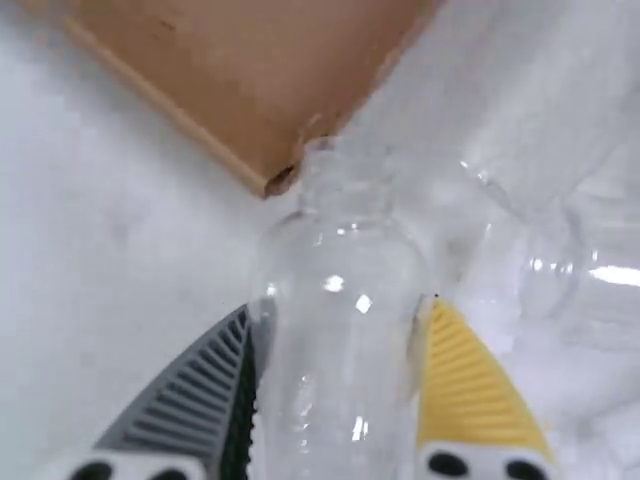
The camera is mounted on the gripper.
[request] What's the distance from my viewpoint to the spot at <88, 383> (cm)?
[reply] 19 centimeters, roughly.
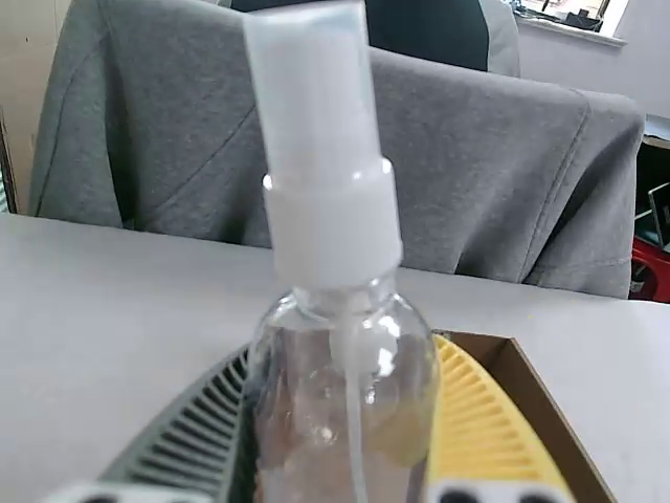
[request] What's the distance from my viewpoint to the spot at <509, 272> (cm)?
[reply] 49 centimeters, roughly.
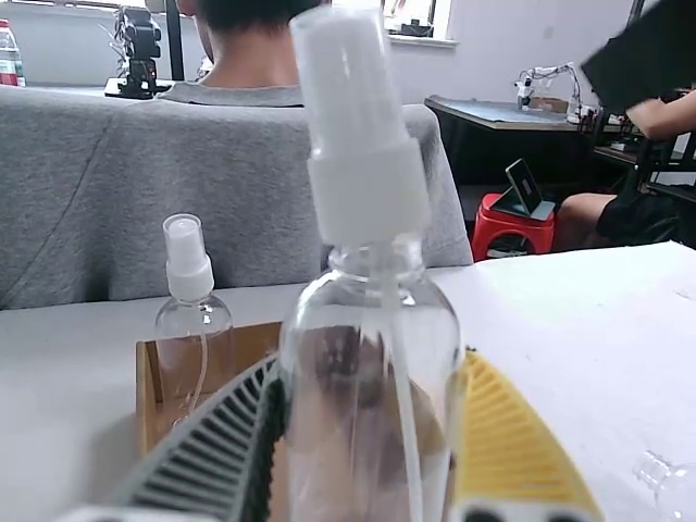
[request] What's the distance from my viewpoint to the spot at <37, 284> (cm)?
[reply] 48 centimeters, roughly.
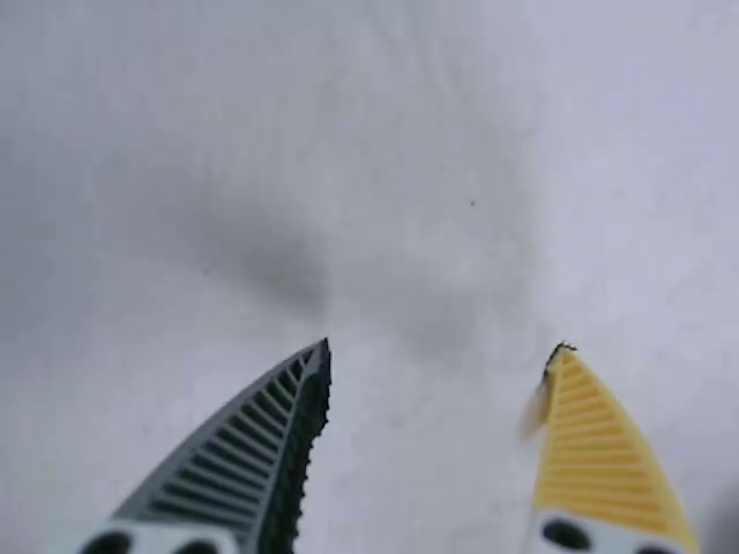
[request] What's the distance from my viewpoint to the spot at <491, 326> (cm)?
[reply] 13 centimeters, roughly.
